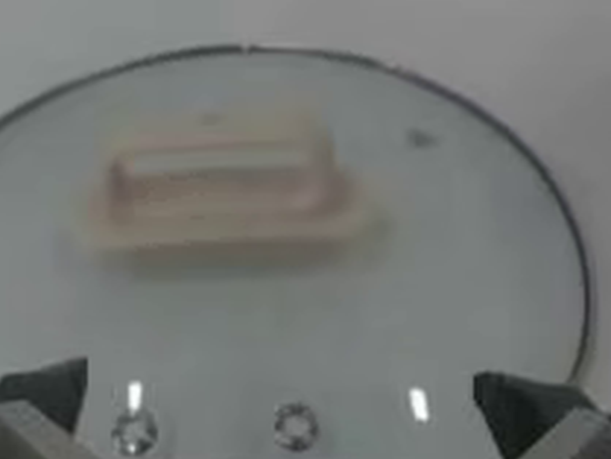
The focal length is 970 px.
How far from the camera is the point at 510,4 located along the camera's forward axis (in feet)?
1.649

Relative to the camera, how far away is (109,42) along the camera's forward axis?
19.10 inches

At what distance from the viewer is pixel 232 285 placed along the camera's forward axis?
36.3cm

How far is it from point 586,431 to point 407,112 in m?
0.269

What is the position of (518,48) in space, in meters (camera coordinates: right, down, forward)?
(0.104, -0.089, 0.475)

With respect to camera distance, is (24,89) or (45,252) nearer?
(45,252)

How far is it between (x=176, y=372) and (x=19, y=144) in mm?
150

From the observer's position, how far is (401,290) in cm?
35.9

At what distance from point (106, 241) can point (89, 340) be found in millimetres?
36

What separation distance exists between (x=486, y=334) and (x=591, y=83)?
16.5 cm

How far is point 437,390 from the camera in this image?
0.329 m

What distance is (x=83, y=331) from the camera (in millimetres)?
350

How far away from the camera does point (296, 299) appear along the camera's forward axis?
0.357m

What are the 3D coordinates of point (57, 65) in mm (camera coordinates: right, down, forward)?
(-125, -82, 472)

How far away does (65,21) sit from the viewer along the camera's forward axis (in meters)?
0.500

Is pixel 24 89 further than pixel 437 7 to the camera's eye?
No

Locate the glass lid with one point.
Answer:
(229, 238)

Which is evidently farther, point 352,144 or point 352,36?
point 352,36
